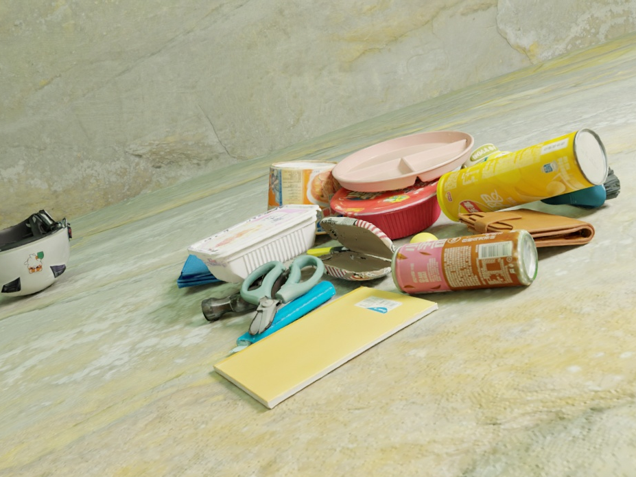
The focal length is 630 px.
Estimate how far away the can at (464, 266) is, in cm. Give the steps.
Edge pixels: (391, 267), (537, 256)
Physical size across the line of sight ≈ 15.7 cm
Size in pixels = √((537 − 391)² + (267 − 256)²) = 146 px
Distance from the camera = focal length × physical size / size in pixels = 630 × 15.7 / 146 = 67.7 cm
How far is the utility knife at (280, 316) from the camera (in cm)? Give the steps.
Edge pixels: (231, 352), (334, 286)
Physical size across the line of sight ≈ 14.5 cm
Size in pixels = √((334 − 231)² + (352 − 286)²) = 122 px
Distance from the camera = focal length × physical size / size in pixels = 630 × 14.5 / 122 = 74.9 cm
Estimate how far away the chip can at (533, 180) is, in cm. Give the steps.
Edge pixels: (437, 199), (606, 153)
Physical size across the line of sight ≈ 22.3 cm
Size in pixels = √((606 − 437)² + (199 − 153)²) = 175 px
Distance from the camera = focal length × physical size / size in pixels = 630 × 22.3 / 175 = 80.3 cm
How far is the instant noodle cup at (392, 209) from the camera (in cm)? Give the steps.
Edge pixels: (332, 210), (438, 202)
Physical size across the line of sight ≈ 16.4 cm
Size in pixels = √((438 − 332)² + (210 − 202)²) = 106 px
Distance from the camera = focal length × physical size / size in pixels = 630 × 16.4 / 106 = 97.5 cm
